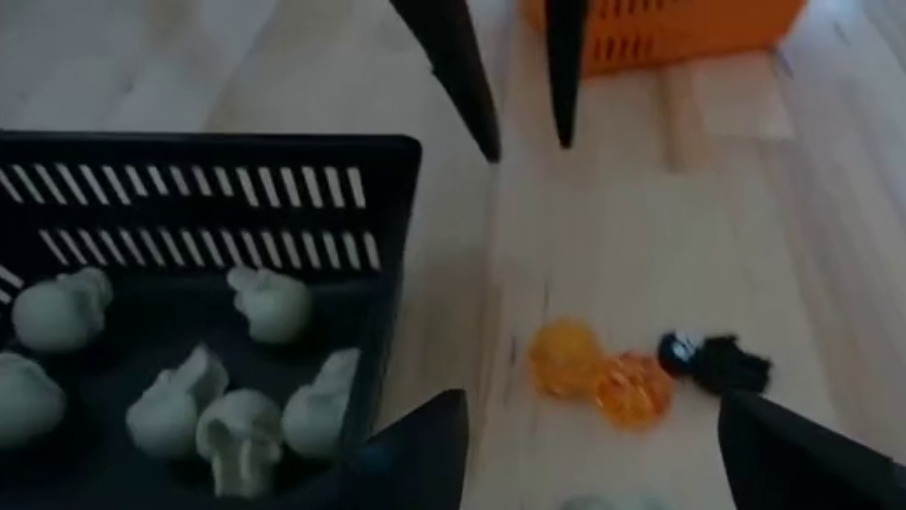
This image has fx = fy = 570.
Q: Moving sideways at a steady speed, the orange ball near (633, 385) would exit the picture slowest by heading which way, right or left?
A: left
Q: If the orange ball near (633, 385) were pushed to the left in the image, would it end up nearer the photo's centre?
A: yes
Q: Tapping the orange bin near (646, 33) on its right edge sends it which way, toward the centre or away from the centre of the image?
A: toward the centre
